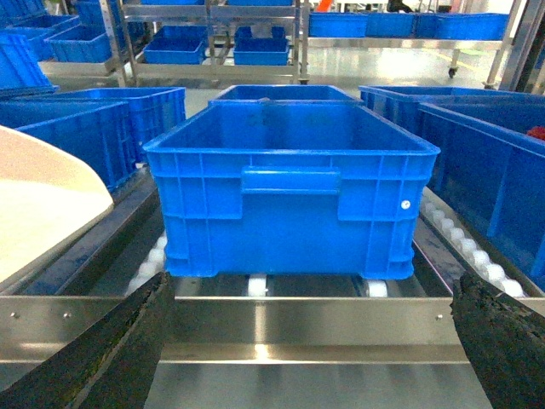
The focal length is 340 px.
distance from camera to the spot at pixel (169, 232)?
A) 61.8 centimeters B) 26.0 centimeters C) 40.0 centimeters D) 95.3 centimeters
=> C
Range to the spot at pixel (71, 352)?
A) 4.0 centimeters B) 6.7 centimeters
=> B
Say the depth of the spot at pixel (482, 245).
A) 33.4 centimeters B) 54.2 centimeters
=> B
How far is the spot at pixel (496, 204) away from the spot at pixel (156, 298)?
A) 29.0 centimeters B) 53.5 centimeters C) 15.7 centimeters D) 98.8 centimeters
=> B
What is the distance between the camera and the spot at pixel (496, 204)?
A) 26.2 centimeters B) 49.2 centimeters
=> B
